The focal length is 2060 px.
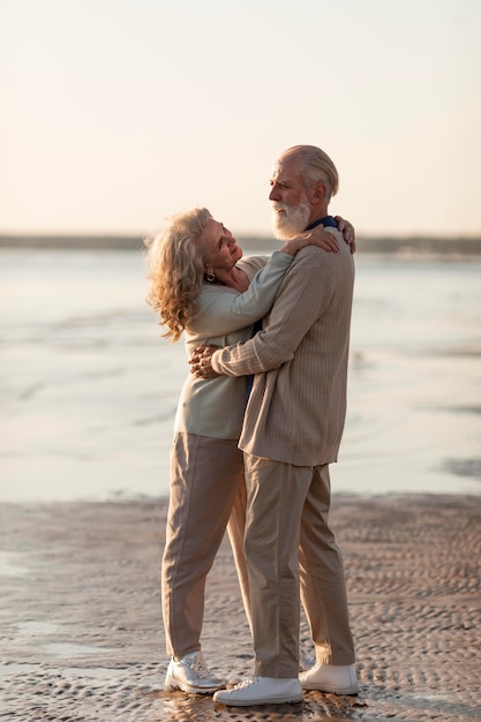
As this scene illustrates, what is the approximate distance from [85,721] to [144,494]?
678 cm

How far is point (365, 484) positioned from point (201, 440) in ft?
22.9

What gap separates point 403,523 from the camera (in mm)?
12453

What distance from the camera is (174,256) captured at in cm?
730

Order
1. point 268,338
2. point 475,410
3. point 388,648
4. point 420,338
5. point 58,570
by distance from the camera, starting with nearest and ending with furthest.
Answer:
point 268,338, point 388,648, point 58,570, point 475,410, point 420,338

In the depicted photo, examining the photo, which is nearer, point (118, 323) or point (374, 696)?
point (374, 696)

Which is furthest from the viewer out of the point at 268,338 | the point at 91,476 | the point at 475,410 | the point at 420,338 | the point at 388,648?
the point at 420,338

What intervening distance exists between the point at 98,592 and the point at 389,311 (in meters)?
36.2

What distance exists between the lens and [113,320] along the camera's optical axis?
1638 inches

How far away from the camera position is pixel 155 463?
15690 millimetres

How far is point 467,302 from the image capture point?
5249 centimetres

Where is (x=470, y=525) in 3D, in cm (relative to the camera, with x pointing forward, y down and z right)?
(1234, 98, 137)

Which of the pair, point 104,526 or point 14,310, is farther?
point 14,310

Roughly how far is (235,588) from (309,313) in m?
3.31

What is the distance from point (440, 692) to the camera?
754 centimetres

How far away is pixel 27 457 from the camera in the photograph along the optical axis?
16.2 meters

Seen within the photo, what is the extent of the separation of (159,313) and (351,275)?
0.71 metres

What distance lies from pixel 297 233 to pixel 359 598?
2960 millimetres

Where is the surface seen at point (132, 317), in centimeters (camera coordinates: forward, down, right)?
(4324, -91, -227)

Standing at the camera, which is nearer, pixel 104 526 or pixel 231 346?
pixel 231 346

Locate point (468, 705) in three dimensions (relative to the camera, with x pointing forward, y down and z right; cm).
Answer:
(731, 122, 81)

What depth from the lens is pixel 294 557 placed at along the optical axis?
7267mm

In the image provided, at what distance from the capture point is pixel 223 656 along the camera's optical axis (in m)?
8.33
